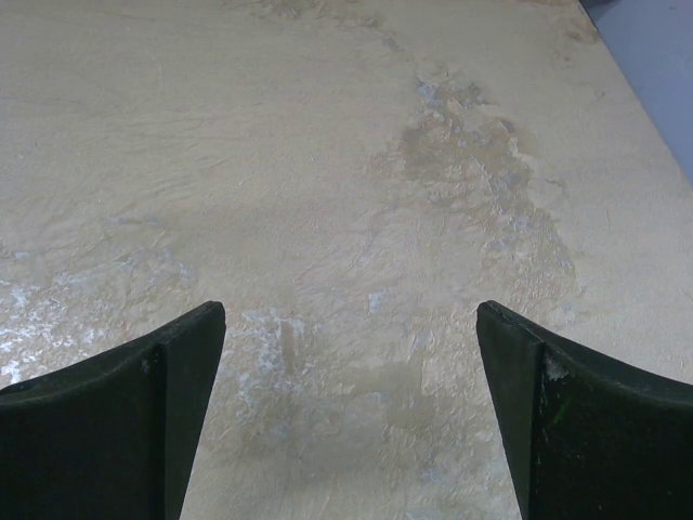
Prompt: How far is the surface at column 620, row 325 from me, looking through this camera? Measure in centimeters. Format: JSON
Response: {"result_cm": 21.4}

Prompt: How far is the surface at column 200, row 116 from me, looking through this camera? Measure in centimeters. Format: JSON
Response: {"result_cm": 22.8}

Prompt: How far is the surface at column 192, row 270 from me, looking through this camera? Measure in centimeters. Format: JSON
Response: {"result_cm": 19.1}

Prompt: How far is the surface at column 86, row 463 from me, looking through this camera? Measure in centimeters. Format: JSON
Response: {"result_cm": 7.3}

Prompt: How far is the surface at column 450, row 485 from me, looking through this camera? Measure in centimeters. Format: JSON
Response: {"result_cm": 17.0}

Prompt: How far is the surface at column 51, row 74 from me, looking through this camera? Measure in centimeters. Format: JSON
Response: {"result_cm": 22.4}

